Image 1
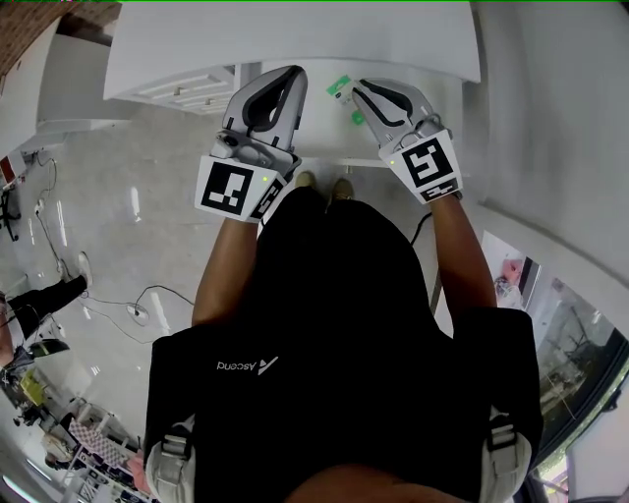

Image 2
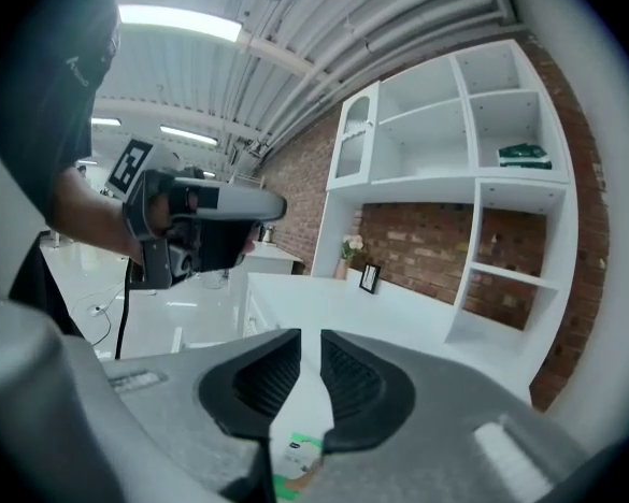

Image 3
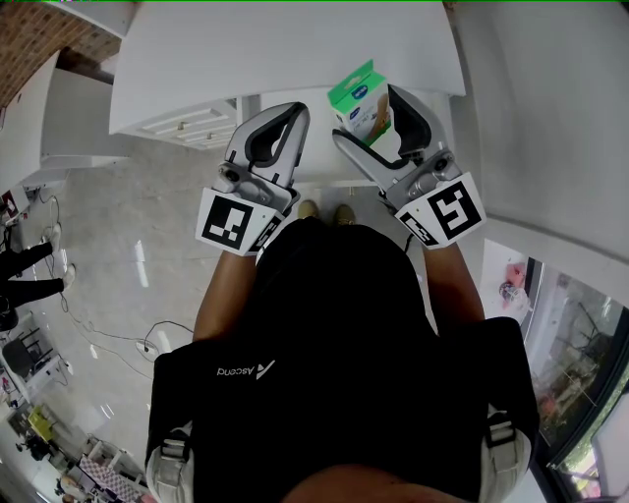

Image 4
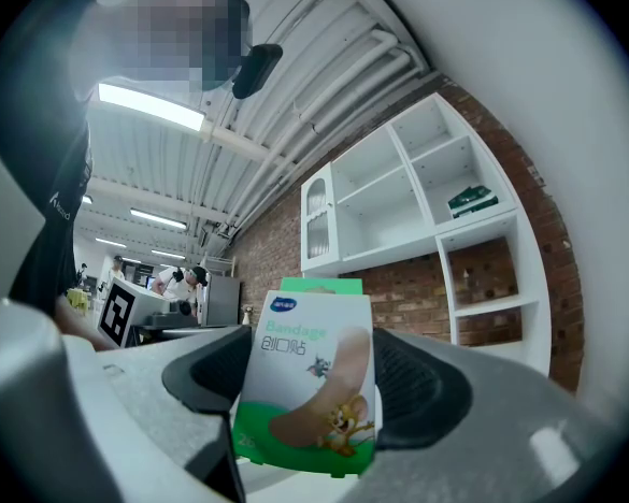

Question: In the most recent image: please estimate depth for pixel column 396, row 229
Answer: 0.8 meters

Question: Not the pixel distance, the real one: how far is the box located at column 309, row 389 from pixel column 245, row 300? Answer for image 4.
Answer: 2.8 meters

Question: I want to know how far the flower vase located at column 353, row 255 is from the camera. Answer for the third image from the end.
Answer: 1.0 meters

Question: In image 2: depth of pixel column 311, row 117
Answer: 1.8 meters

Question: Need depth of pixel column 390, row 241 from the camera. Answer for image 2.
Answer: 0.9 meters

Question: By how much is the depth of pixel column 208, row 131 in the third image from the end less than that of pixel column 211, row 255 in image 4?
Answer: 2.0 meters

